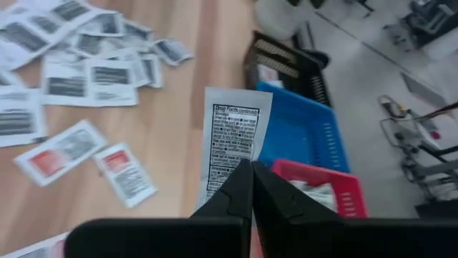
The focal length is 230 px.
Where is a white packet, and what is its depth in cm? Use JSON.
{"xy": [118, 164], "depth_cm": 23.2}
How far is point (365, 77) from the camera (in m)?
3.01
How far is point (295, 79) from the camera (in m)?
0.46
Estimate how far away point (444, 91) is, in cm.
430.3
